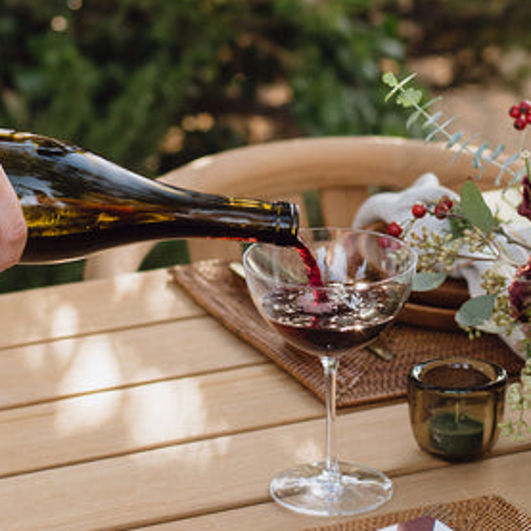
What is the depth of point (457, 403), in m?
1.56
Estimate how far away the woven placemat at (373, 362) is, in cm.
179.9
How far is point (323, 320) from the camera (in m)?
1.52
